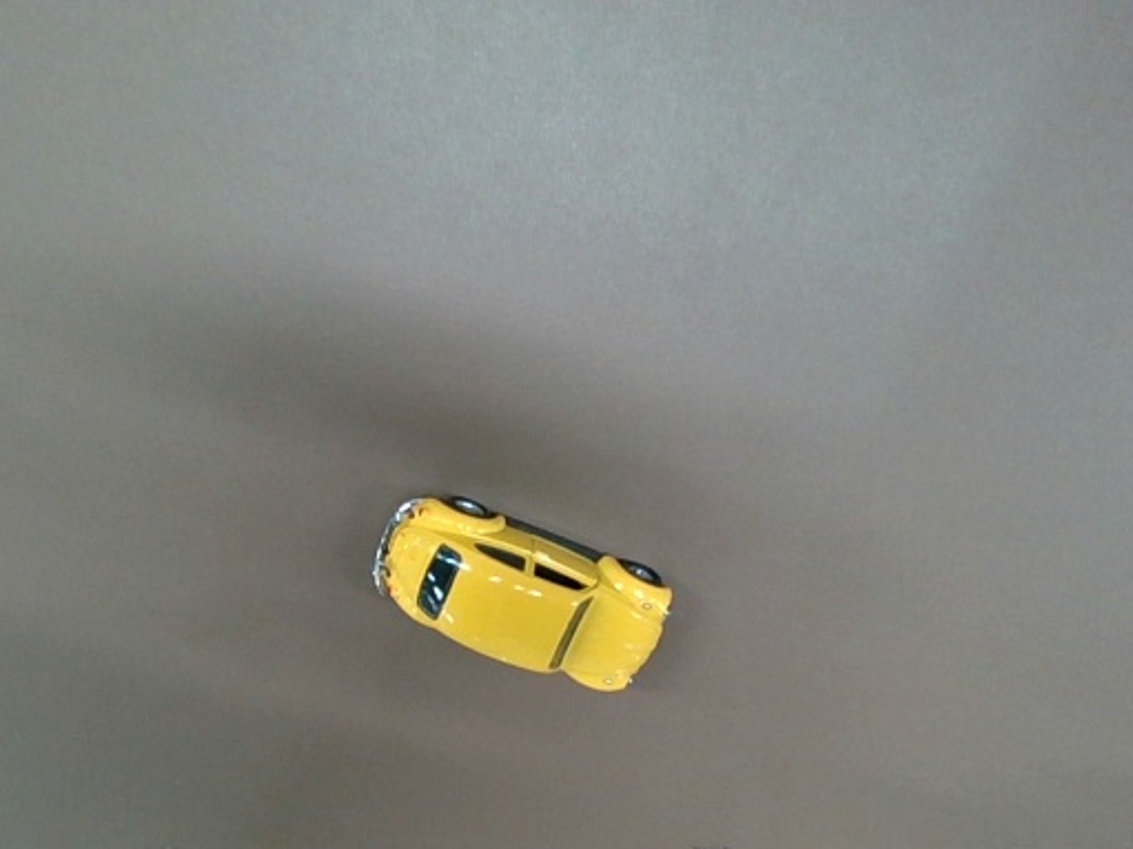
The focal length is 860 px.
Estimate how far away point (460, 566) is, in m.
0.288
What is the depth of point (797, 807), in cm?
35.8
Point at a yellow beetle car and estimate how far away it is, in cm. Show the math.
Pixel: (535, 599)
Edges: (383, 541), (657, 644)
Apparent size = sqrt((657 - 383)^2 + (644 - 541)^2) = 293 px
True size ≈ 10.4 cm
Distance from the camera = focal length * true size / apparent size = 860 * 10.4 / 293 = 30.5 cm
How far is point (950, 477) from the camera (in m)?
0.308
